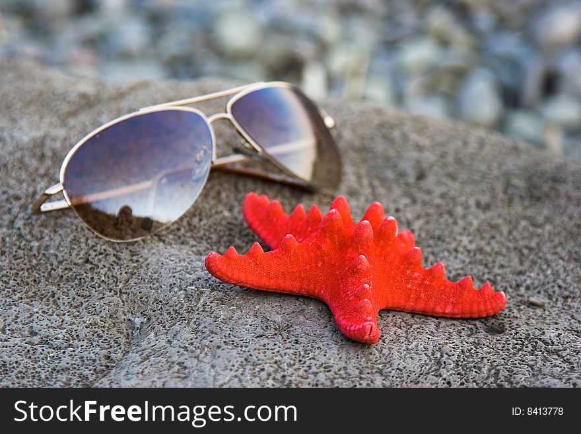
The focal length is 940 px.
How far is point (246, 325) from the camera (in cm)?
32.3
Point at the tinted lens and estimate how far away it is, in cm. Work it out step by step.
Pixel: (139, 172)
Edge pixels: (76, 211), (209, 130)
Span in pixels = sqrt((209 - 76)**2 + (211 - 130)**2) = 156 px
True span ~ 6.2 cm
Depth = focal length * true span / span in pixels = 940 * 6.2 / 156 = 37.4 cm
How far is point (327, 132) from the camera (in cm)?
42.5
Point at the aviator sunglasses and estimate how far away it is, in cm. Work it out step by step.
Pixel: (183, 158)
Edge pixels: (32, 206), (333, 121)
Span in pixels = sqrt((333 - 32)**2 + (206 - 121)**2) = 313 px
True span ~ 12.7 cm
Depth = focal length * true span / span in pixels = 940 * 12.7 / 313 = 38.1 cm
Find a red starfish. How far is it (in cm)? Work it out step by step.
Pixel: (348, 267)
Edge pixels: (208, 253), (504, 306)
Span in pixels = sqrt((504 - 208)**2 + (306 - 253)**2) = 301 px
True span ~ 10.5 cm
Depth = focal length * true span / span in pixels = 940 * 10.5 / 301 = 32.8 cm
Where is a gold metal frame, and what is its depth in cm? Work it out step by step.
Pixel: (208, 121)
Edge pixels: (34, 203), (330, 118)
Span in pixels = sqrt((330 - 34)**2 + (203 - 118)**2) = 308 px
True span ~ 13.2 cm
Depth = focal length * true span / span in pixels = 940 * 13.2 / 308 = 40.3 cm
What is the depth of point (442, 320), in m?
0.33
